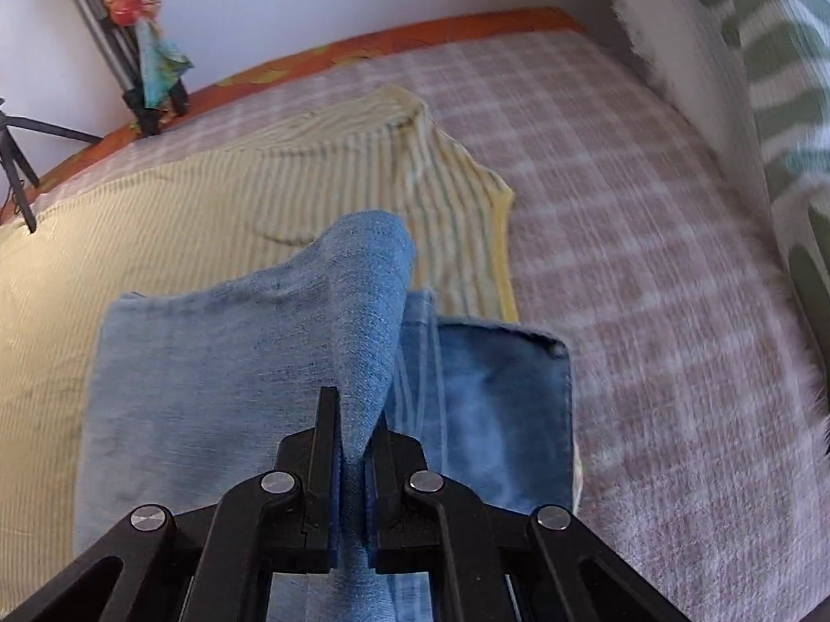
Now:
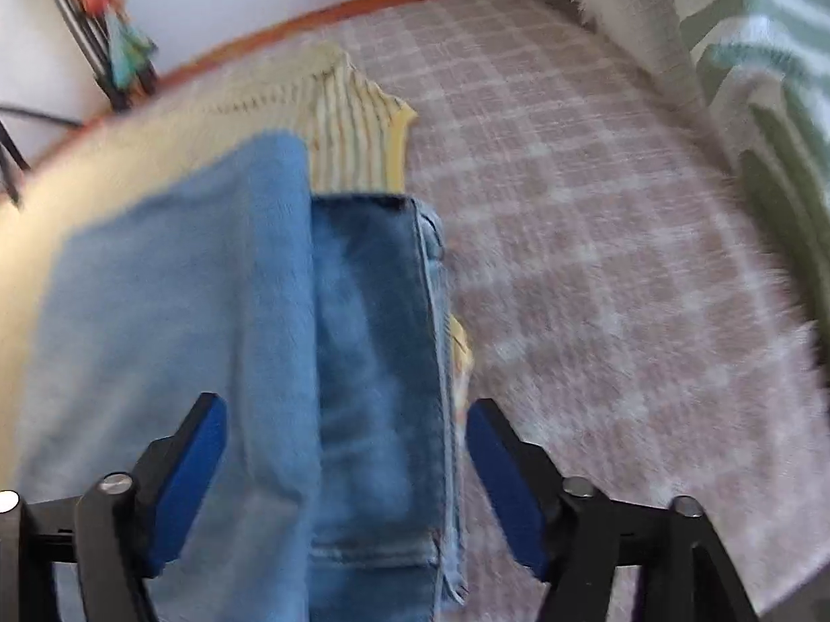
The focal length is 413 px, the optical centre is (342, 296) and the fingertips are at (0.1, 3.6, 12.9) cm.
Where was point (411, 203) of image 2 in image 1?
[562, 347]
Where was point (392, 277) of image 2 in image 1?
[536, 416]
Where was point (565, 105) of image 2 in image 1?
[649, 193]
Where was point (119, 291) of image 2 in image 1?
[190, 387]
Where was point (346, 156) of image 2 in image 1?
[445, 239]
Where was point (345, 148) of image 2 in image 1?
[443, 228]
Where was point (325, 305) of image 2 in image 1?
[461, 435]
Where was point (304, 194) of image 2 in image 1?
[427, 307]
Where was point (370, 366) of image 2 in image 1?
[506, 492]
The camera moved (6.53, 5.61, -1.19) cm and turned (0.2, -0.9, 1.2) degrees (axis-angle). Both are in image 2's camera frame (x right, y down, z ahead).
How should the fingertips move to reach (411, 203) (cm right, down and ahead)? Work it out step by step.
Same point in image 1: (562, 347)
Lens distortion: too large to triangulate
Depth by eye ≈ 17.8 cm
Right of the camera ≈ 3.1 cm
Down from the camera ≈ -4.1 cm
Offset = (right, down, depth) - fingertips = (3.1, -4.1, 17.8) - (0.1, 3.6, 12.9) = (3.0, -7.7, 4.9) cm
Between the fingers? no
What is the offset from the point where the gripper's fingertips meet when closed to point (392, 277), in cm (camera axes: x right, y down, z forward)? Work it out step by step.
Same point in image 1: (536, 416)
Lens distortion: too large to triangulate
Depth by eye ≈ 17.8 cm
Right of the camera = (x - centre x) * depth / focal length = (392 - 342) * 17.8 / 413 = 2.2 cm
Down from the camera = (y - centre y) * depth / focal length = (277 - 296) * 17.8 / 413 = -0.8 cm
Offset = (right, down, depth) - fingertips = (2.2, -0.8, 17.8) - (0.1, 3.6, 12.9) = (2.1, -4.4, 4.9) cm
Between the fingers? no
